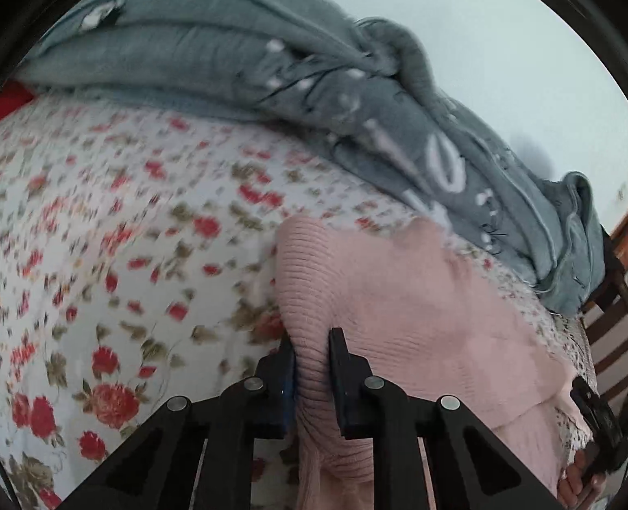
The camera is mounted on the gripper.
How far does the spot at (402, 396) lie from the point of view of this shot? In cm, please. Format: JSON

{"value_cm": 6.7}

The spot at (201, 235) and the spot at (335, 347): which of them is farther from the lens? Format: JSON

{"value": "spot at (201, 235)"}

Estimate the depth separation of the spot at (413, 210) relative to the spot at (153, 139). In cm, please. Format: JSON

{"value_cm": 13.0}

